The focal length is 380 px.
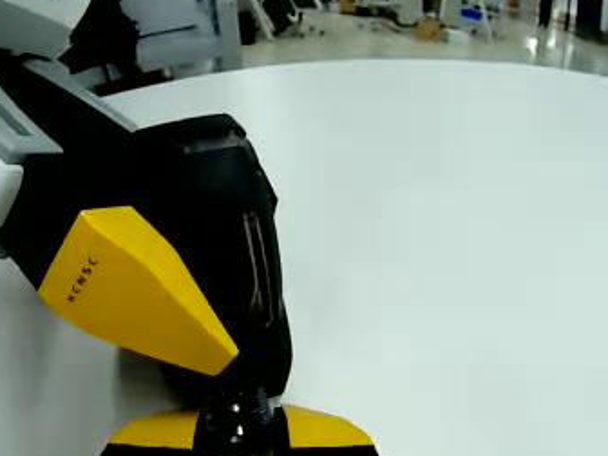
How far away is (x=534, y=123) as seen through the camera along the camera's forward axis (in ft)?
1.11

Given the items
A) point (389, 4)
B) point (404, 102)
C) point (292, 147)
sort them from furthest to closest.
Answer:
point (389, 4) → point (404, 102) → point (292, 147)

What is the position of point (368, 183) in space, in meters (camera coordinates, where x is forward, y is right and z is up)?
(0.251, 0.043, 0.029)

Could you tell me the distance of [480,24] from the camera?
12.760ft

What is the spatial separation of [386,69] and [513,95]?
175 mm

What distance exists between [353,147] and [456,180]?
86mm

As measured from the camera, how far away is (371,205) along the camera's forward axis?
23.1 centimetres

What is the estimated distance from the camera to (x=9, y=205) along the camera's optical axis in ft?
0.25

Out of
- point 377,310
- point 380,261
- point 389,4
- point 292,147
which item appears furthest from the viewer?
point 389,4

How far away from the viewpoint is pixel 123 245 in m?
0.09

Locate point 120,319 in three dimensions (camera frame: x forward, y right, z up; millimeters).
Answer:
(88, -46, -24)

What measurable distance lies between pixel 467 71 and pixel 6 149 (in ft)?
1.86

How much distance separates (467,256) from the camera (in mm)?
193

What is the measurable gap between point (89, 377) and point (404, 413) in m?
0.13

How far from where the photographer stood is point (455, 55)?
3.27m

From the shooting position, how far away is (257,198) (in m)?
0.12

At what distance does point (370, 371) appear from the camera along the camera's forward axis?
0.479ft

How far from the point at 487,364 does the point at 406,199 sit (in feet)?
0.39

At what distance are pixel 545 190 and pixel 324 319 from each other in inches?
7.72

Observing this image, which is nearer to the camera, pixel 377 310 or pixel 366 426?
pixel 366 426

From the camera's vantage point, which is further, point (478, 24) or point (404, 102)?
point (478, 24)

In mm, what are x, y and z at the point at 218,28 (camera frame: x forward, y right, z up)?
(872, -206, 515)
